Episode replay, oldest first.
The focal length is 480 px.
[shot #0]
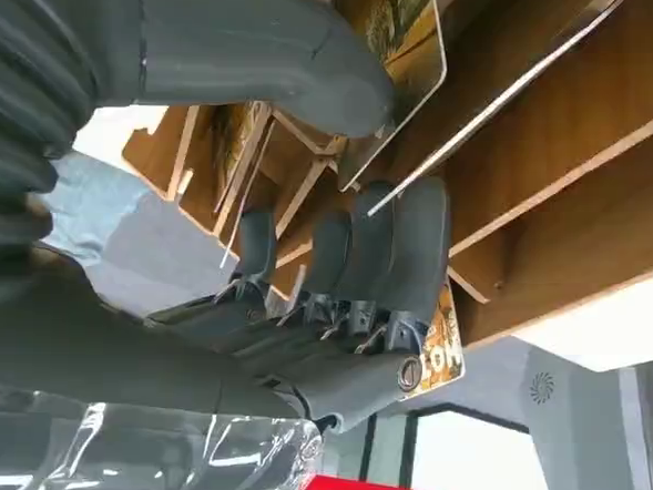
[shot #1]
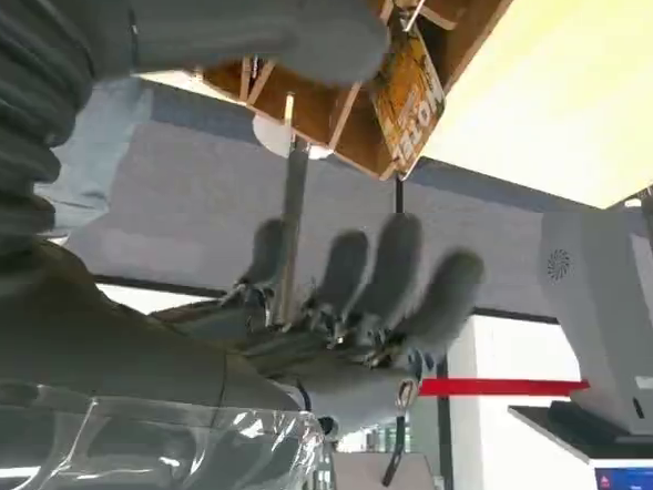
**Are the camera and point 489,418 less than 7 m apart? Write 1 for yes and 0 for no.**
1

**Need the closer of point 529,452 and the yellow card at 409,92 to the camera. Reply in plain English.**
The yellow card at 409,92 is closest.

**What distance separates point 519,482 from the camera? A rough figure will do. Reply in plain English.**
Around 3.09 m.

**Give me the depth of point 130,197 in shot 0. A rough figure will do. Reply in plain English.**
It's roughly 0.77 m from the lens.

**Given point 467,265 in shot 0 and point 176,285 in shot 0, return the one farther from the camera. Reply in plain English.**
Point 176,285 in shot 0 sits farther back.

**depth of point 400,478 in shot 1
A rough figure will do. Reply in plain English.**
About 1.41 m from the camera.

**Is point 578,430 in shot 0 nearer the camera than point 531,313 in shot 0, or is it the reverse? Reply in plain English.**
Point 531,313 in shot 0, I think.

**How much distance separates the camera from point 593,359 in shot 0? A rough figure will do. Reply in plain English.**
It's about 0.48 m away.

